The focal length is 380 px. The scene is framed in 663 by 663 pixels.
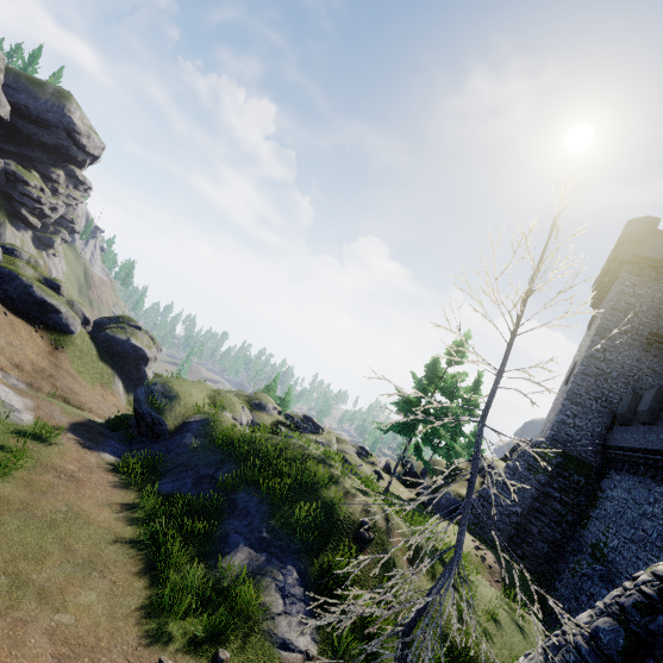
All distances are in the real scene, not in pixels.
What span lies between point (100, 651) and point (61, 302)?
27214 millimetres

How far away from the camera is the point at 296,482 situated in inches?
489

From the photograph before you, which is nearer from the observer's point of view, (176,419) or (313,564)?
(313,564)

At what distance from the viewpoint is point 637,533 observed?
17536 mm

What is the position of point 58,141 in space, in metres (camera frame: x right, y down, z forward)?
(-44.41, -30.80, 60.53)

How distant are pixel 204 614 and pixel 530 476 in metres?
23.9

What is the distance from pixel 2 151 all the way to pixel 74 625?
77831mm

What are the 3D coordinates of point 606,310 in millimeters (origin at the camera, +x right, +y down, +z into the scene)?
(19130, -1433, 27664)

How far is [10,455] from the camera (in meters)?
11.0

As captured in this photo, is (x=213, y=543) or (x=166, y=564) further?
(x=213, y=543)

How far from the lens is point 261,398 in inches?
1085

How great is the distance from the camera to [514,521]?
2476 centimetres

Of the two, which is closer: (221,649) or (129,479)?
(221,649)

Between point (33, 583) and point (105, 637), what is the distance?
5.78ft

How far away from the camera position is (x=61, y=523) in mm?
8698

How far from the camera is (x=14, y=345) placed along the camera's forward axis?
2211cm

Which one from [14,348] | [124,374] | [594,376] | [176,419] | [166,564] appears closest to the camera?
[166,564]

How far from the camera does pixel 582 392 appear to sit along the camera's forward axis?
1050 inches

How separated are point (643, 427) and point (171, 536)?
914 inches

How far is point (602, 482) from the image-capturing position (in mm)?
23802

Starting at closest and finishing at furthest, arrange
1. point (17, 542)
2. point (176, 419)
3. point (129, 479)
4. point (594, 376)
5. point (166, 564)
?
point (17, 542)
point (166, 564)
point (129, 479)
point (176, 419)
point (594, 376)

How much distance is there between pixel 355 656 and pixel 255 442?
8.25 metres

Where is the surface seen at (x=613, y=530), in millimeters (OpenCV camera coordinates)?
(14217, 10115, 19760)
